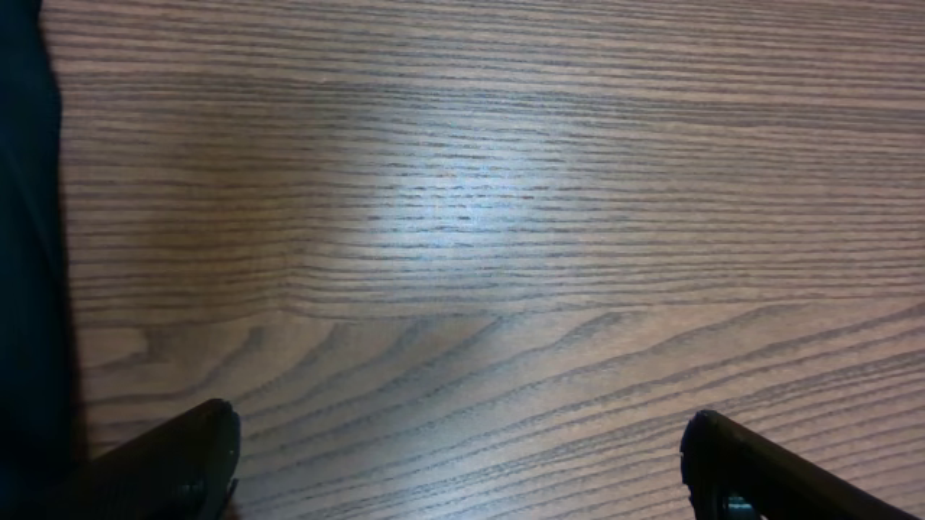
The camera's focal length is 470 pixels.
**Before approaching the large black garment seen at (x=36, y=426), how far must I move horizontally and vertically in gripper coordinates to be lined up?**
In the end effector's frame, pointing the fingers straight at the large black garment seen at (x=36, y=426) calls for a shift of 13.5 cm to the left and 4.0 cm down.

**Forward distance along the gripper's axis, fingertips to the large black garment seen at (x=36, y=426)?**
The gripper's remaining advance to be level with the large black garment seen at (x=36, y=426) is 3.9 cm.

